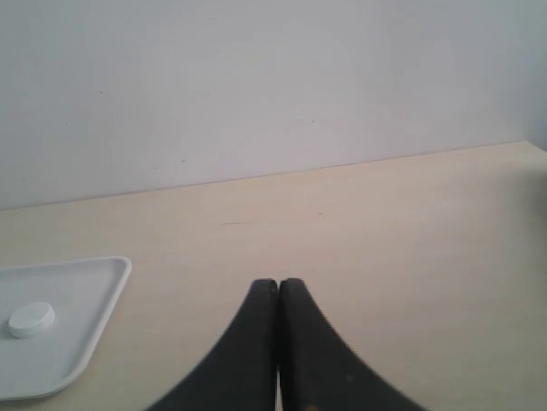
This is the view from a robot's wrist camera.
[request] Say how far point (43,179) is from the white tray at (86,313). Roughly is fine.
[reply] 337 mm
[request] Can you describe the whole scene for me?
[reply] A light wood-coloured table stretches across the view, with a plain pale wall or panel behind it. At the left, a pale tray with rounded corners holds a small round white object. Dark gripper fingers reach in from the bottom, and most of the table is empty.
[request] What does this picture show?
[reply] A robot's dark gripper points over a light wooden tabletop with a pale tray holding a round white object at the left.
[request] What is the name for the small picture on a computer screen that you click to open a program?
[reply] An icon
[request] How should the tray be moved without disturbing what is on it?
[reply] Keep it level and move it slowly so the round white object doesn't slide.
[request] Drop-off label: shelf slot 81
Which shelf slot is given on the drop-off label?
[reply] Slot 81
